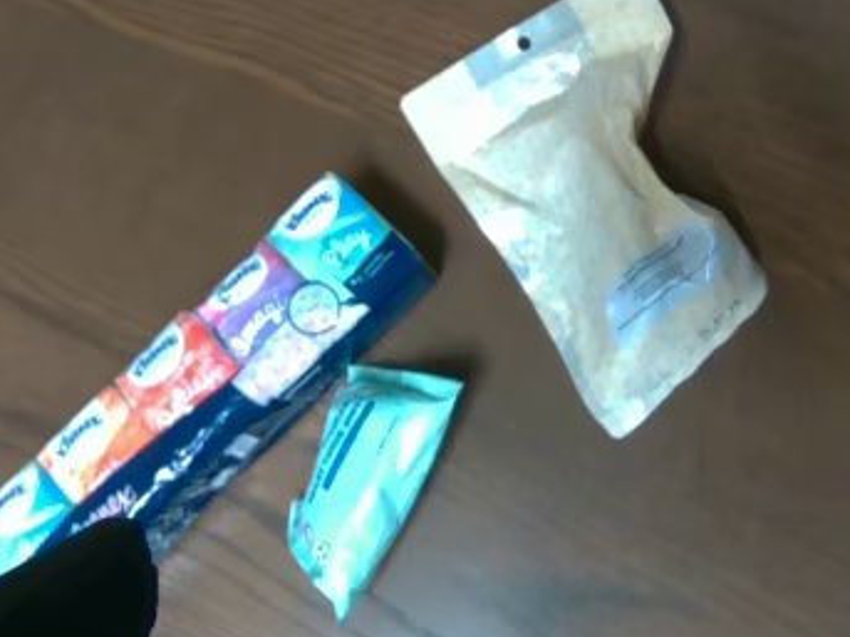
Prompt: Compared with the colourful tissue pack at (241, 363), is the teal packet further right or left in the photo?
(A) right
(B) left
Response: A

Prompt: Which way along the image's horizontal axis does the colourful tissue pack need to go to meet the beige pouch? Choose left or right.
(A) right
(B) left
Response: A

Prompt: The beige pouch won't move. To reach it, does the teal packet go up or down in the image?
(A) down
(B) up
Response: B

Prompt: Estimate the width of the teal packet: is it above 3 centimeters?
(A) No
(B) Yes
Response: B

